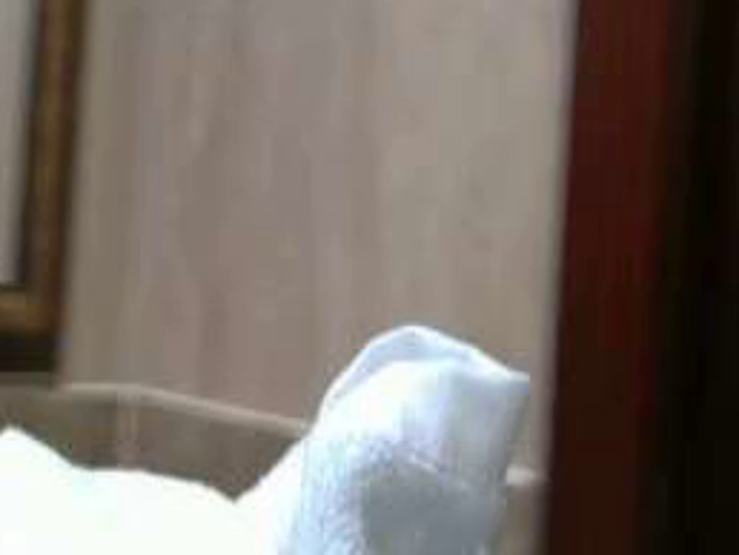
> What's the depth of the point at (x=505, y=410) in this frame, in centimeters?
20.0
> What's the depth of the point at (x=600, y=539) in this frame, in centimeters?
56.2
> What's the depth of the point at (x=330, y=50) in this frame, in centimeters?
72.8
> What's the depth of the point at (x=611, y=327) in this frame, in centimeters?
57.1
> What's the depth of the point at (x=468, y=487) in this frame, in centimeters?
19.2
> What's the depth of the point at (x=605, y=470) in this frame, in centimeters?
56.4
